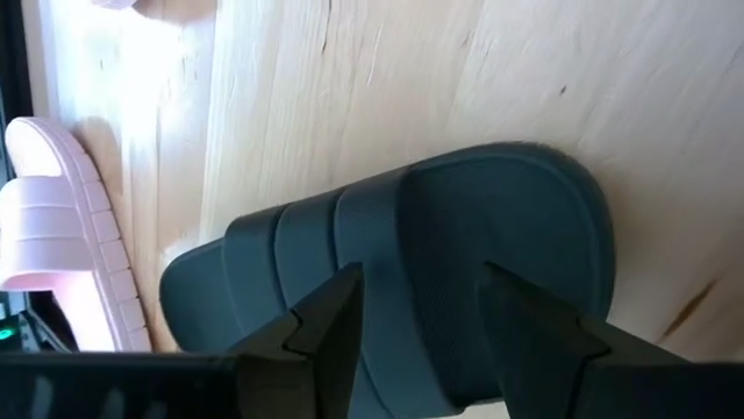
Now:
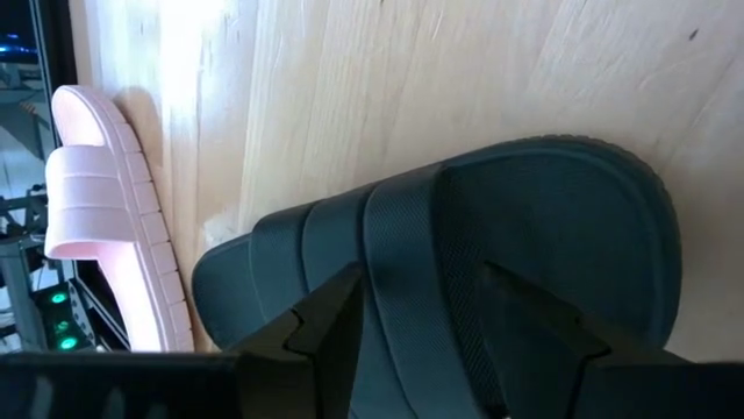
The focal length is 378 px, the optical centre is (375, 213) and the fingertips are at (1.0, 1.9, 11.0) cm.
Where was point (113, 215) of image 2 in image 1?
[70, 245]
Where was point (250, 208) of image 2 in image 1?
[210, 231]
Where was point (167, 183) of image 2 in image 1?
[127, 210]
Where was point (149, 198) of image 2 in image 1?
[108, 226]
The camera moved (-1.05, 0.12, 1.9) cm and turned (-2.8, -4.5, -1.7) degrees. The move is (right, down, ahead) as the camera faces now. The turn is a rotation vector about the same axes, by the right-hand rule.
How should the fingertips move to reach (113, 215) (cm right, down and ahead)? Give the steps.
Match in image 1: (70, 245)
Lens distortion: small
With the camera's turn undone = (70, 245) rotated by (2.8, 4.5, 1.7) degrees = (116, 217)
Parallax in x = 116 - 113 = 3 px, too small to triangulate
Depth ≈ 27.7 cm
Right of the camera ≈ -19.5 cm
Down from the camera ≈ 0.2 cm
From the fingertips = (right, down, depth) - fingertips = (-19.5, 0.2, 27.7) - (1.0, 1.9, 11.0) = (-20.5, -1.7, 16.7) cm
If I closed now, would that point be between the fingertips? no
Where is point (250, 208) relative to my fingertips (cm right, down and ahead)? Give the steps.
Match in image 1: (210, 231)
Lens distortion: small
With the camera's turn undone = (210, 231) rotated by (2.8, 4.5, 1.7) degrees = (244, 208)
Parallax in x = 244 - 250 = -6 px, too small to triangulate
Depth ≈ 23.3 cm
Right of the camera = (x - centre x) · depth / focal length = (250 - 375) · 23.3 / 378 = -7.7 cm
Down from the camera = (y - centre y) · depth / focal length = (208 - 213) · 23.3 / 378 = -0.3 cm
From the fingertips = (right, down, depth) - fingertips = (-7.7, -0.3, 23.3) - (1.0, 1.9, 11.0) = (-8.7, -2.2, 12.3) cm
If I closed now, would that point be between the fingertips? no
